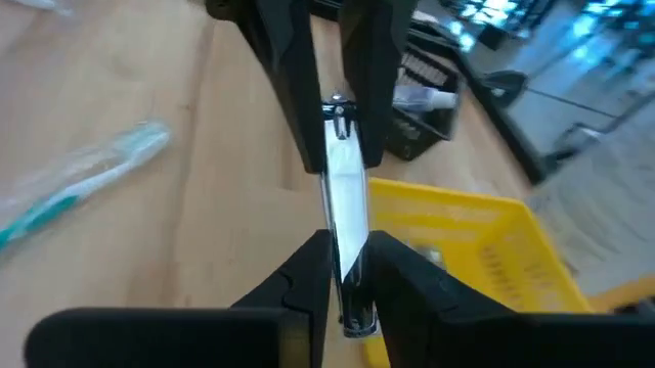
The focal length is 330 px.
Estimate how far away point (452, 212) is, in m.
0.25
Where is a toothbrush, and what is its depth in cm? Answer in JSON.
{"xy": [139, 143], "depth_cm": 22.4}
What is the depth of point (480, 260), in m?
0.28
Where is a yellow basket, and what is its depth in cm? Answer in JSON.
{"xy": [481, 229], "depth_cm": 27.6}
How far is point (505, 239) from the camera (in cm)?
27.0
